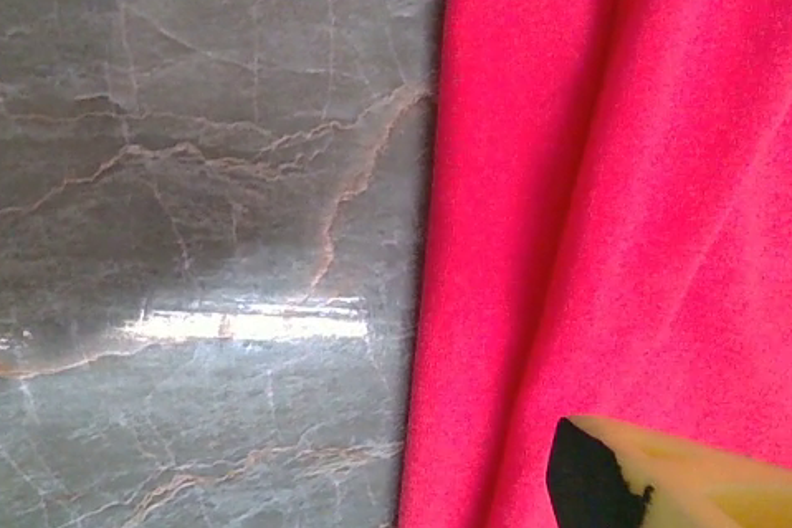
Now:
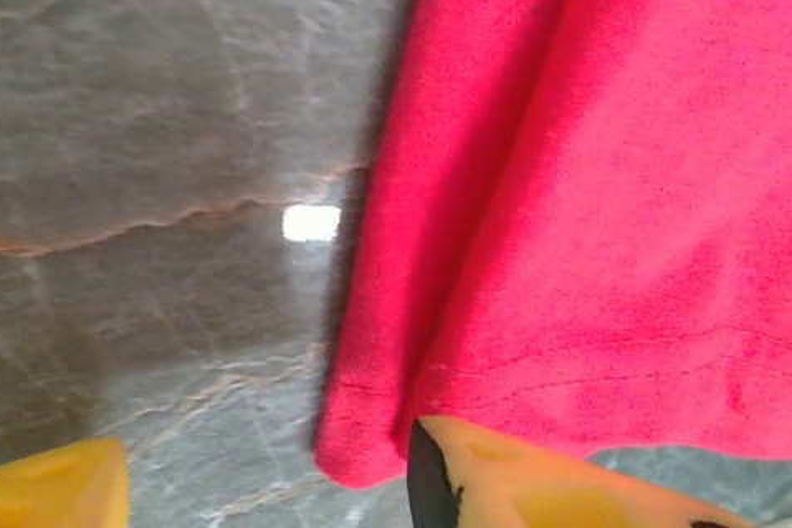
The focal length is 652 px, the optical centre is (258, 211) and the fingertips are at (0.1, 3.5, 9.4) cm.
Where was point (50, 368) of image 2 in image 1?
[36, 466]
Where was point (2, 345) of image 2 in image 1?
out of view
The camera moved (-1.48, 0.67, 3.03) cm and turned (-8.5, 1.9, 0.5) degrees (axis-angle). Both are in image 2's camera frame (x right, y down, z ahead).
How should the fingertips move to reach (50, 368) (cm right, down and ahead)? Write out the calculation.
Match in image 1: (36, 466)
Lens distortion: small
Without the rotation = (36, 466) rotated by (8.5, -1.9, -0.5) degrees = (24, 364)
Shift in x = 24 - 50 = -26 px
Pixels from centre = 24 - 258 = -234 px
Depth = (focal length · move right - pixels from centre · move ahead) / shift = (652 · (-1.48) - (-234) · 3.03) / (-26) = (-964.96 - (-709.02)) / (-26) = -255.94 / (-26) = 9.8 cm
Right of the camera = (x - centre x) · depth / focal length = (50 - 258) · 9.8 / 652 = -3.1 cm
Down from the camera = (y - centre y) · depth / focal length = (368 - 211) · 9.8 / 652 = 2.4 cm
Offset = (right, down, depth) - fingertips = (-3.1, 2.4, 9.8) - (0.1, 3.5, 9.4) = (-3.2, -1.1, 0.4) cm
Between the fingers? maybe
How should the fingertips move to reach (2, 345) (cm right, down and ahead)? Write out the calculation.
Match in image 1: out of view, so can't triangulate
Depth ≈ 8.9 cm
Right of the camera = (x - centre x) · depth / focal length = (2 - 258) · 8.9 / 652 = -3.5 cm
Down from the camera = (y - centre y) · depth / focal length = (345 - 211) · 8.9 / 652 = 1.8 cm
Offset = (right, down, depth) - fingertips = (-3.5, 1.8, 8.9) - (0.1, 3.5, 9.4) = (-3.6, -1.7, -0.5) cm
Between the fingers? maybe
